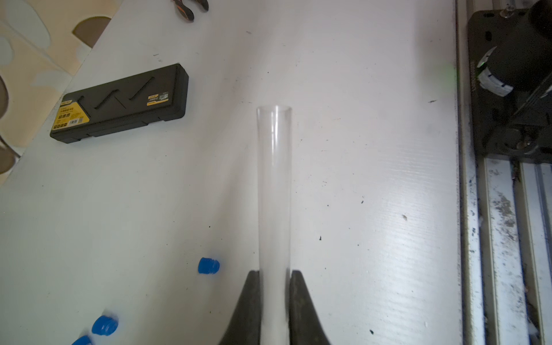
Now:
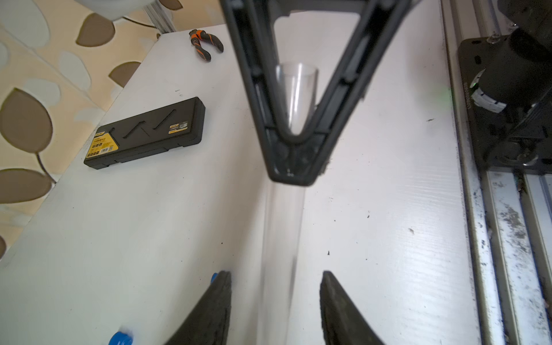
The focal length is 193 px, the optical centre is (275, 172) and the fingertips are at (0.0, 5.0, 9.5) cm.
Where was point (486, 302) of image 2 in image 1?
[471, 287]
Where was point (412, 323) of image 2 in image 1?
[399, 307]
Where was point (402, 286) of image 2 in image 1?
[392, 271]
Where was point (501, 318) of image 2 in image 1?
[482, 302]
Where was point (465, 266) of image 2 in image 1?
[453, 253]
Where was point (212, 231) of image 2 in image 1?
[199, 214]
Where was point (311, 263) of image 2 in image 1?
[302, 248]
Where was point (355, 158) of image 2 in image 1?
[352, 140]
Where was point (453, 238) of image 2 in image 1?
[445, 225]
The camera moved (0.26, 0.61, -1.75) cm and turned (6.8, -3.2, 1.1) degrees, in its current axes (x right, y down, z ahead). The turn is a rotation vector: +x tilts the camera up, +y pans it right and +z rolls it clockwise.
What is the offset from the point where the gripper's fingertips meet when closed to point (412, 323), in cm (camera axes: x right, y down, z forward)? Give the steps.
In image 1: (399, 307)
Lens distortion: small
With the camera's turn undone = (399, 307) rotated by (-6.8, 3.2, -1.1) degrees = (432, 348)
Shift in y = 348 - 323 = 25 px
Pixels from centre = 348 - 172 = 176 px
Depth = (focal length * move down - pixels from centre * move ahead) / shift = (193 * 0.61 - 176 * (-1.75)) / 25 = (117.73 - (-308)) / 25 = 425.73 / 25 = 17.0 cm
Right of the camera ~ 12.2 cm
Down from the camera ~ 12.6 cm
From the fingertips = (right, down, depth) - fingertips = (12.2, 12.6, 17.0) - (0.0, 5.0, 9.5) = (12.2, 7.6, 7.5) cm
Between the fingers? no
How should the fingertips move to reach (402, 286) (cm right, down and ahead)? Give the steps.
In image 1: (392, 271)
Lens distortion: small
With the camera's turn undone = (392, 271) rotated by (-6.8, 3.2, -1.1) degrees = (419, 304)
Shift in y = 304 - 286 = 18 px
Pixels from centre = 304 - 172 = 132 px
Depth = (focal length * move down - pixels from centre * move ahead) / shift = (193 * 0.61 - 132 * (-1.75)) / 18 = (117.73 - (-231)) / 18 = 348.73 / 18 = 19.4 cm
Right of the camera ~ 12.9 cm
Down from the camera ~ 10.8 cm
From the fingertips = (right, down, depth) - fingertips = (12.9, 10.8, 19.4) - (0.0, 5.0, 9.5) = (12.9, 5.8, 9.9) cm
Between the fingers? no
